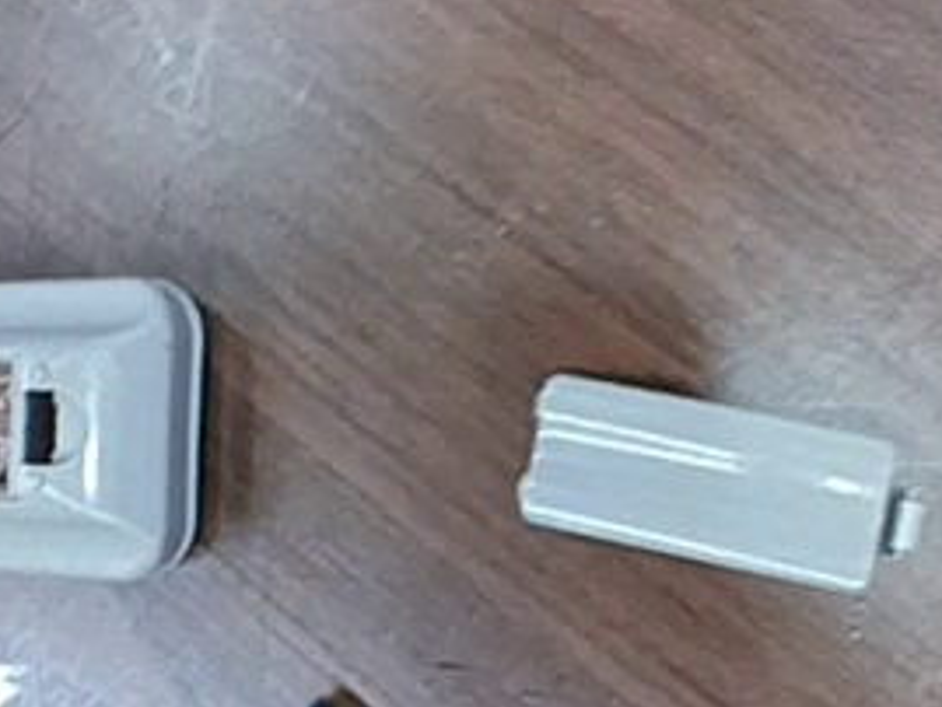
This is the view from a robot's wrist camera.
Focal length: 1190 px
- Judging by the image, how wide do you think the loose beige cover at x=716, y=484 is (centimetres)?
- 2.4 centimetres.
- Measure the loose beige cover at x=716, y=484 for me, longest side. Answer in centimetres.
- 6.3 centimetres.
